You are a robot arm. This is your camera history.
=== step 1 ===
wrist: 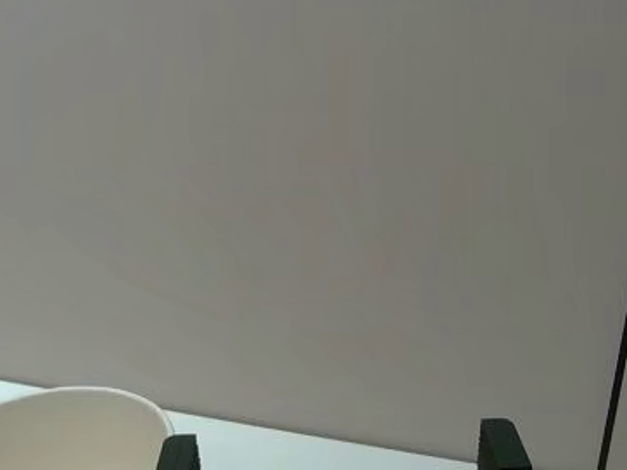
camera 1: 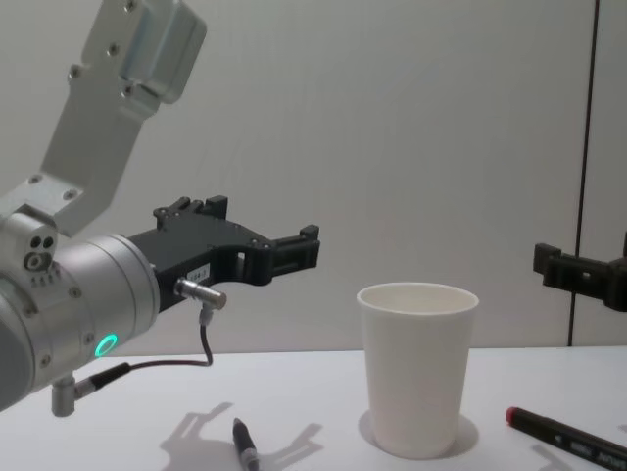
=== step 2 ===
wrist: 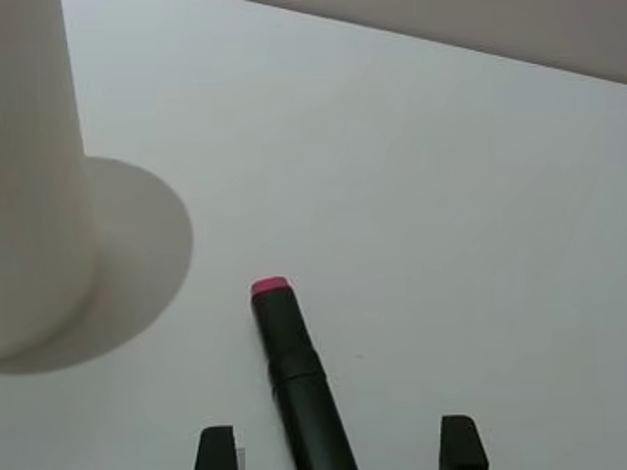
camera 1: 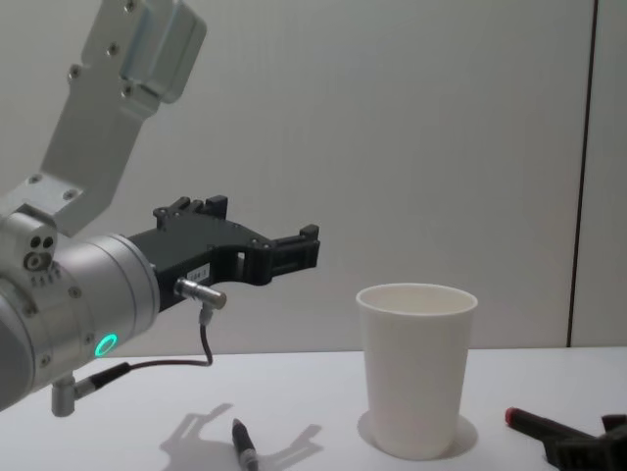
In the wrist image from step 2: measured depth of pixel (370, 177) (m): 0.264
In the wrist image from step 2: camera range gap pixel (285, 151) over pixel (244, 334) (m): 0.060
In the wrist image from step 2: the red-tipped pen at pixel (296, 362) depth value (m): 0.187
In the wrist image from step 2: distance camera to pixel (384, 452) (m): 0.187
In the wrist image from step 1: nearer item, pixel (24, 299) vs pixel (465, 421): pixel (465, 421)
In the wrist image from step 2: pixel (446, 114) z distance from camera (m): 0.290
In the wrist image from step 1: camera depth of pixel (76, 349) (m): 0.469
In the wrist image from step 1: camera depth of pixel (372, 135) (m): 0.360
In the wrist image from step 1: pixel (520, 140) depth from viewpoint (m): 0.339
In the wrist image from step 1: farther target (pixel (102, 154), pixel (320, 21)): pixel (102, 154)
